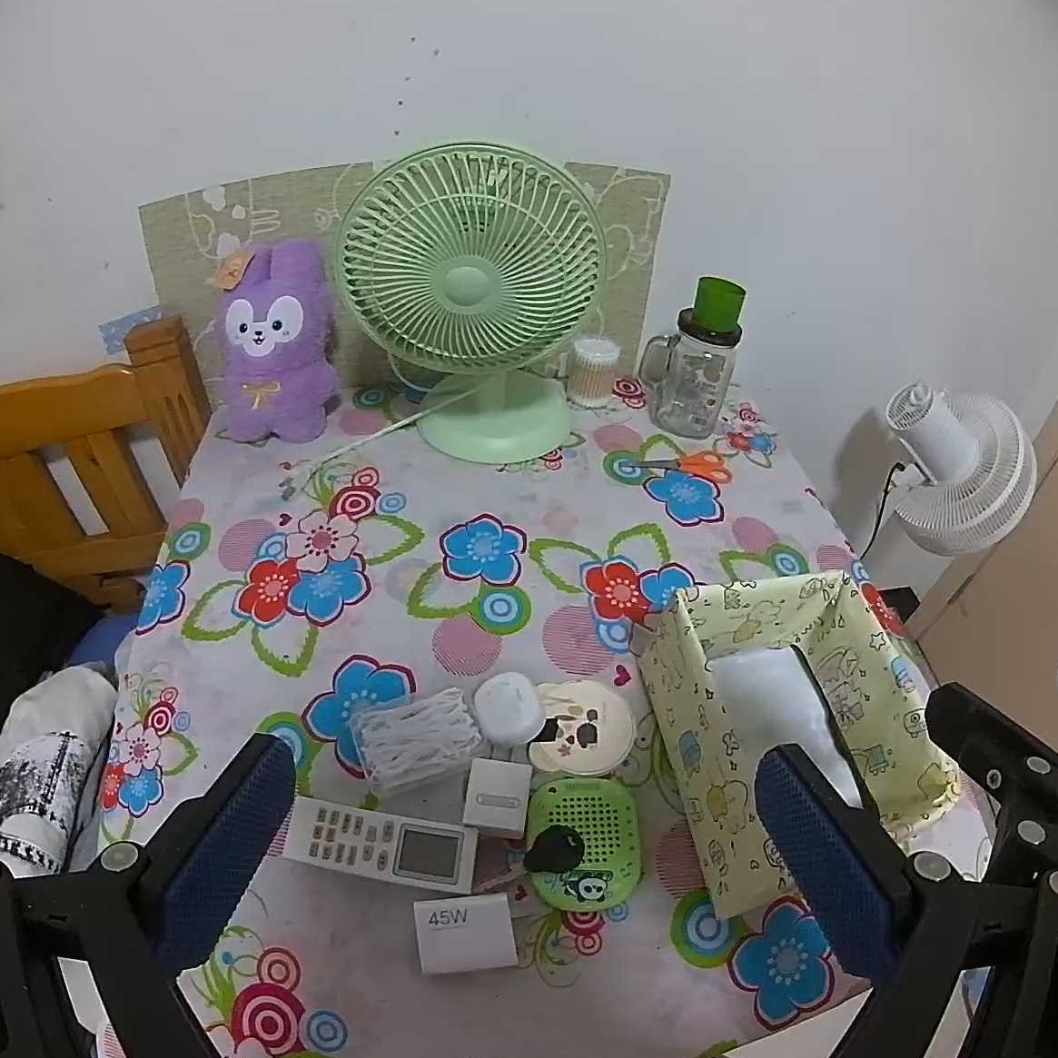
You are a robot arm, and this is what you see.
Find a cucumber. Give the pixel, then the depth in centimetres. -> Cucumber not found.
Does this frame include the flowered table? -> Yes.
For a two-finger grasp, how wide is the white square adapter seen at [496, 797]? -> 3.9 centimeters.
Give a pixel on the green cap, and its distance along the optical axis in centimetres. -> [719, 306], 50.3 centimeters
